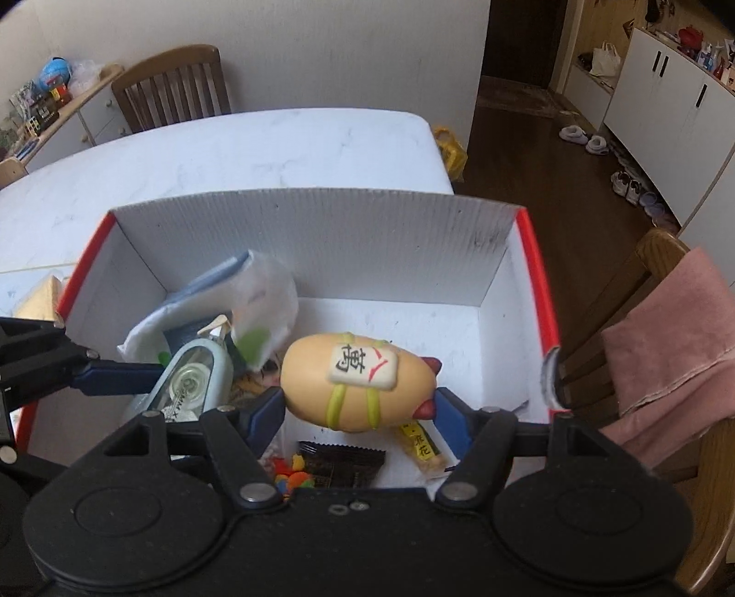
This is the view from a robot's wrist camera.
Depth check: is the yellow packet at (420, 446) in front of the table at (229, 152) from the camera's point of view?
Yep

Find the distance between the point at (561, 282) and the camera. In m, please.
1.173 metres

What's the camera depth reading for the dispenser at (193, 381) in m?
0.162 metres

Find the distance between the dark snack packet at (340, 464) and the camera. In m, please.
0.188 metres

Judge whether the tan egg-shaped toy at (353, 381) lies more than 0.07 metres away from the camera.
Yep

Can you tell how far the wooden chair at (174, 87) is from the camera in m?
0.888 metres

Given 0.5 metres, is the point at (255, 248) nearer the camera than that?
Yep

